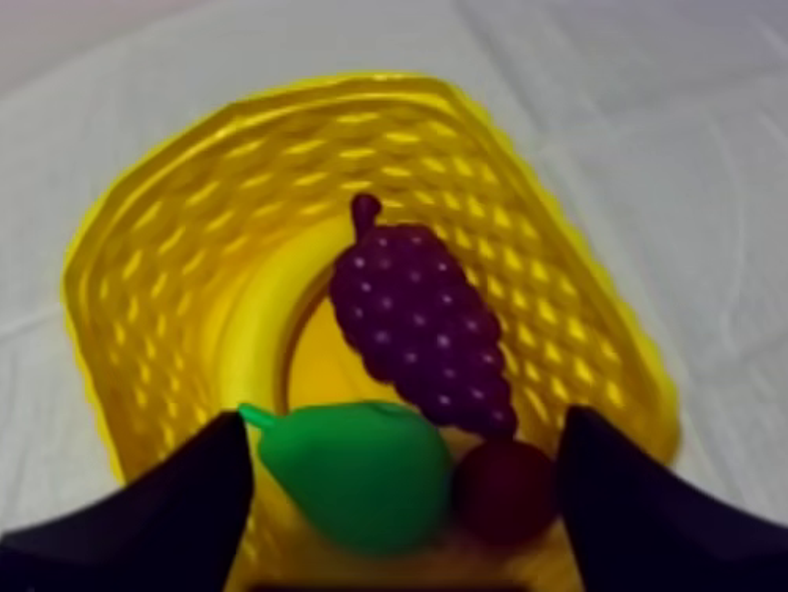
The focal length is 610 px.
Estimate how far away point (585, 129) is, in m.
0.361
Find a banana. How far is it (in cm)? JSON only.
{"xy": [285, 282], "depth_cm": 27.6}
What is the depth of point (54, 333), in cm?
30.6
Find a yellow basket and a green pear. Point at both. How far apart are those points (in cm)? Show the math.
Yellow basket: pixel (384, 134), depth ≈ 27.3 cm
Green pear: pixel (354, 457), depth ≈ 23.1 cm
Gap in the image plane ≈ 13.7 cm
Depth gap = 27.3 - 23.1 = 4.2 cm
Straight-line distance = sqrt(gap in the image plane^2 + depth gap^2) = sqrt(13.7^2 + 4.2^2) = 14.3 cm
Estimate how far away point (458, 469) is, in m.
0.250
